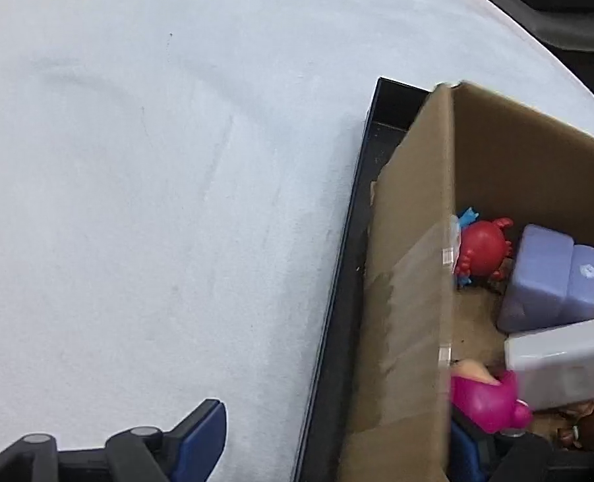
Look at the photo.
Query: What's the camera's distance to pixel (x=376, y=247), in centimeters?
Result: About 19 centimeters from the camera.
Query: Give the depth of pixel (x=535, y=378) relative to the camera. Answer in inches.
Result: I'd estimate 7 inches.
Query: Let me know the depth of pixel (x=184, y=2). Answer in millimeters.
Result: Maybe 328 millimeters.
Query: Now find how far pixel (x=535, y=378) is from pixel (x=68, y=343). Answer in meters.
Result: Somewhere around 0.19 meters.
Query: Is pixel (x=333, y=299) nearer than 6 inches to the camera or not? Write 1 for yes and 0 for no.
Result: 0
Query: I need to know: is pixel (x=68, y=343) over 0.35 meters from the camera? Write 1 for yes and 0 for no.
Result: 0
